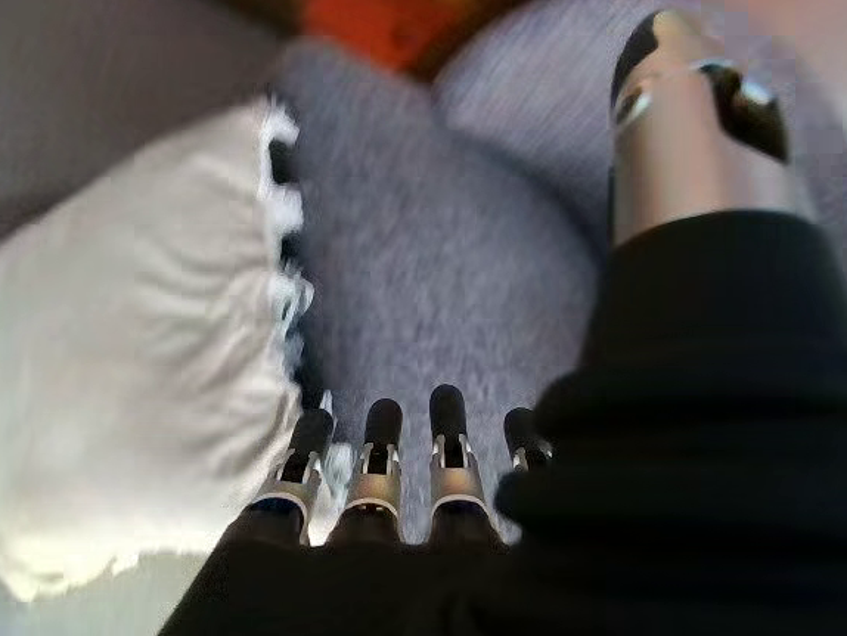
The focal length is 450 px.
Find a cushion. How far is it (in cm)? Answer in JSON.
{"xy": [123, 382], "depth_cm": 31.2}
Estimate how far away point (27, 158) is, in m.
0.558
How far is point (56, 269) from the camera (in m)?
0.358
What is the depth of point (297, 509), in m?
0.091
